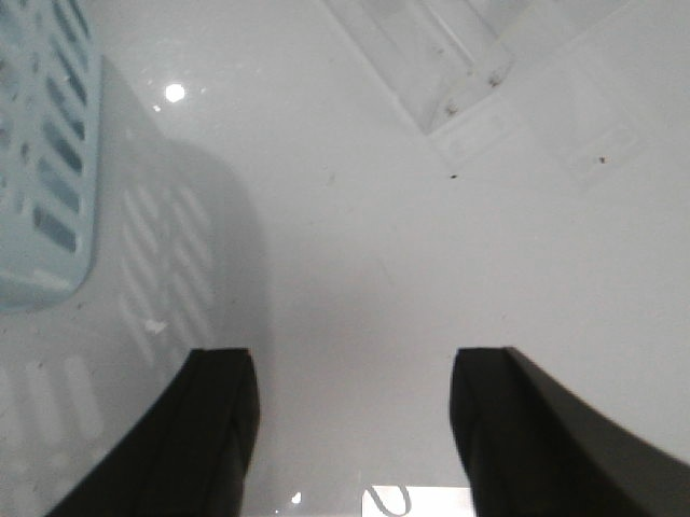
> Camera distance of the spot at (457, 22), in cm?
33.9
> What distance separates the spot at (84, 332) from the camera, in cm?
28.3
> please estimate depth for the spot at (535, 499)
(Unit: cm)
7.3
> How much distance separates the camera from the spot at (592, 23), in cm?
34.4
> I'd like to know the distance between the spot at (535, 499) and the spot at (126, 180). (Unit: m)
0.285
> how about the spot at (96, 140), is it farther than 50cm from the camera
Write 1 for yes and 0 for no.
0
